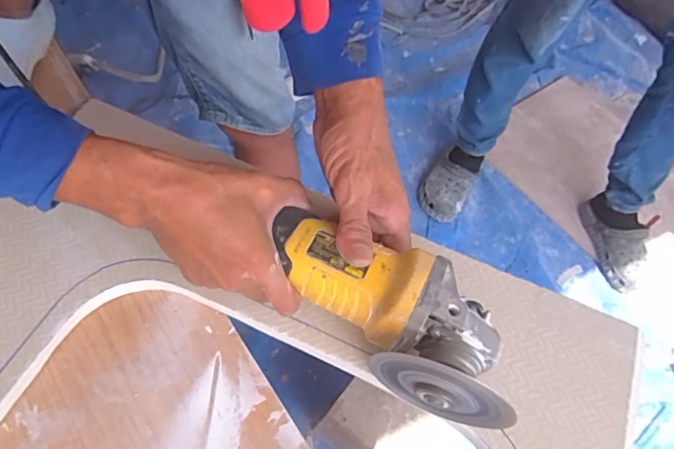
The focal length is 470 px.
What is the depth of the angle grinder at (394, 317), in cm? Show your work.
Edge pixels: (301, 208), (500, 428)
Actual size ≈ 23.0 cm
Size in the image = sqrt((500 - 301)^2 + (428 - 208)^2) = 297 px
Distance = focal length * actual size / size in the image = 470 * 23.0 / 297 = 36.4 cm
